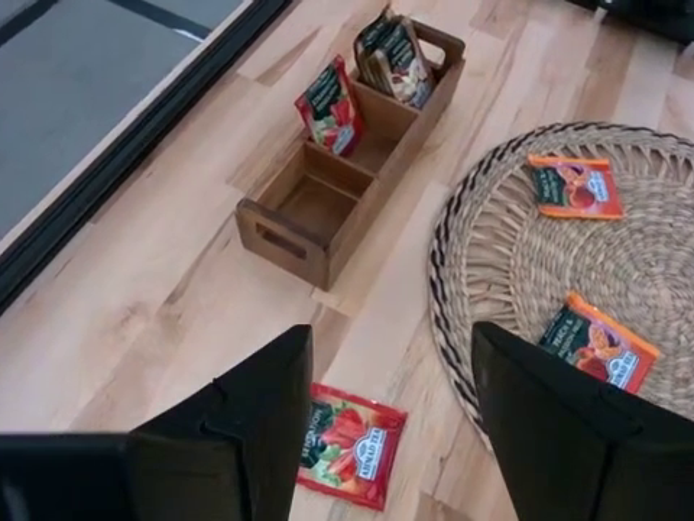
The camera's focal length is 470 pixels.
In the left-right direction, how far is the tea sachets near x=350, y=445 from the fingers?
Answer: left: 1.2 centimeters
Tell me whether the small tray near x=320, y=217 is left or right of the end effector.
Answer: left
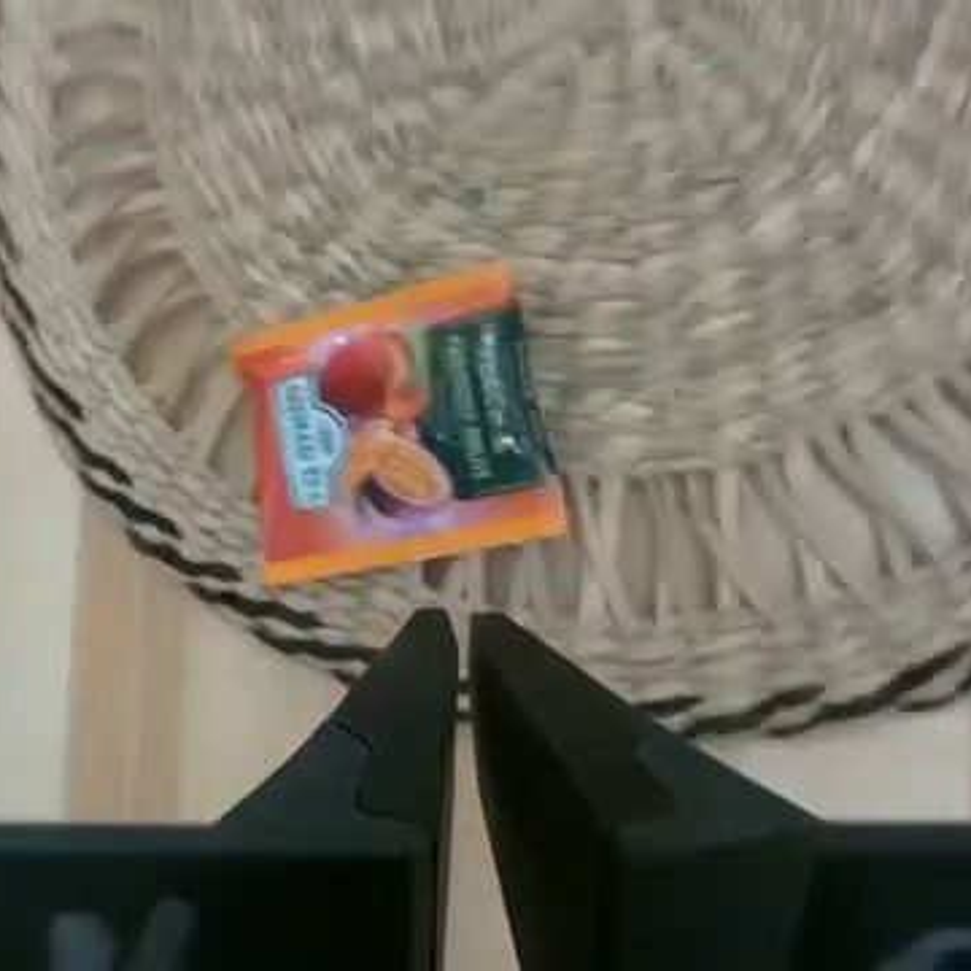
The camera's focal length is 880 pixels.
In the left-right direction, how far is the sachet near x=400, y=427 from the fingers?
Answer: left: 0.5 centimeters
